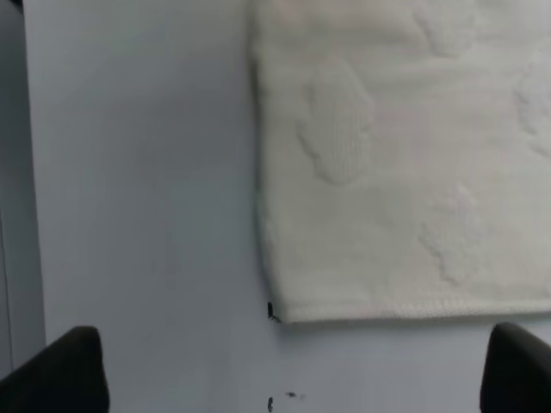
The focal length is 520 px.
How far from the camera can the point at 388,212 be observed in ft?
0.717

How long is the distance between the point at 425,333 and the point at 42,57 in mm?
201

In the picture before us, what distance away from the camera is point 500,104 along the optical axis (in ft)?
0.697

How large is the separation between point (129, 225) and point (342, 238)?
0.092m

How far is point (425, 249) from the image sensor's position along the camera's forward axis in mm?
223

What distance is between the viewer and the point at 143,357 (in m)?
0.230

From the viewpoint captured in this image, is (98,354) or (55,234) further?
(55,234)

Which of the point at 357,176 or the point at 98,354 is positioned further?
the point at 357,176

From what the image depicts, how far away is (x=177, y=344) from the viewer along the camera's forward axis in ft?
0.752

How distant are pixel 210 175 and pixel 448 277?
0.361 ft

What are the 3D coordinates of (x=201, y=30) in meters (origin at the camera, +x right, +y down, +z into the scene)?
(-0.032, -0.074, 0.220)

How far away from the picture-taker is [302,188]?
0.217 m

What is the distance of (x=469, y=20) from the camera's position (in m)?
0.211

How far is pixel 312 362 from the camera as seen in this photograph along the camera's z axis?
227 mm

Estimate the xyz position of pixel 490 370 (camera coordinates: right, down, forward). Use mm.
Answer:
(46, 35, 116)

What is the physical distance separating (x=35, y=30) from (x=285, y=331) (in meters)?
0.167

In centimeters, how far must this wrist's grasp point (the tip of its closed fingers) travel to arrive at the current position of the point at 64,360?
4.7

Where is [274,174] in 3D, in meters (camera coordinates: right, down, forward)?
(-0.002, -0.015, 0.218)

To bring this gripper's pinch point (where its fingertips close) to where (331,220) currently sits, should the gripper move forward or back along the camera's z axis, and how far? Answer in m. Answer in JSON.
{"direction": "forward", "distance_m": 0.097}

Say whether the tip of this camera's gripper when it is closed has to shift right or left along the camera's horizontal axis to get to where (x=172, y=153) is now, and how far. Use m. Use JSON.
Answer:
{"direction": "left", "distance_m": 0.048}

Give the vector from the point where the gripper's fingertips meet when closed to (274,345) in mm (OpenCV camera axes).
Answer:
(-4, 29, 107)

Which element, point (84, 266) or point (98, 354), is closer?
point (98, 354)

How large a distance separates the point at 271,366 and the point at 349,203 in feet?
0.257

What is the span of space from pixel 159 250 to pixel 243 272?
0.037m

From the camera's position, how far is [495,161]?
21.5 centimetres
